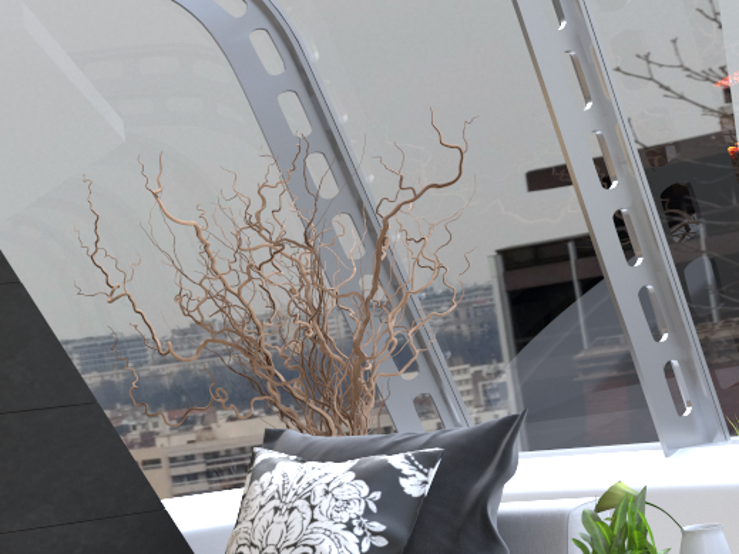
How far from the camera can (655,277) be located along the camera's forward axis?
15.2 ft

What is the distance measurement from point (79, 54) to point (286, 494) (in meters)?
2.79

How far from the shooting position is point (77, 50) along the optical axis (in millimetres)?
5502

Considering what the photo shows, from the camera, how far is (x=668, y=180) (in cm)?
451

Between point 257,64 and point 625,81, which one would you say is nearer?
point 625,81

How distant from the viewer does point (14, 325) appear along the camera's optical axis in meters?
4.36

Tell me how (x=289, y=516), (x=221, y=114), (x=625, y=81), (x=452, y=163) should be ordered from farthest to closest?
(x=221, y=114) > (x=452, y=163) > (x=625, y=81) > (x=289, y=516)

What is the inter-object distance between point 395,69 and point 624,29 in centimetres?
120

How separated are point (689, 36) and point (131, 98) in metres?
2.46

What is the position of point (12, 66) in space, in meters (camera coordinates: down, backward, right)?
(-0.87, -5.41, -1.48)

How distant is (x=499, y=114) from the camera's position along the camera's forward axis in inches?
197

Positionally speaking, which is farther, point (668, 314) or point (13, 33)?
point (13, 33)

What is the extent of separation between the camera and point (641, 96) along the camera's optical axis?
4.48m

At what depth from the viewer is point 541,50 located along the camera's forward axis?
14.5ft

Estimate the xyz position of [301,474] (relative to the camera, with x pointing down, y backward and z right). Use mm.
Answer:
(540, -3437, -186)

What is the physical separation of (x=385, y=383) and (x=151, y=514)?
1.57 m

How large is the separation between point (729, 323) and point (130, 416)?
8.18 feet

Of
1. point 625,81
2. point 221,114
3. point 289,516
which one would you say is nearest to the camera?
point 289,516

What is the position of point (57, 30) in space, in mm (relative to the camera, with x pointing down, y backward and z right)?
(-1035, -5485, -1311)

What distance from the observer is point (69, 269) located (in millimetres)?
5360

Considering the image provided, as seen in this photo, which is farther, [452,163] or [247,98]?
[247,98]

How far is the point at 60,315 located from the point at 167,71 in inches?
45.8

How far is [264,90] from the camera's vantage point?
5715 millimetres
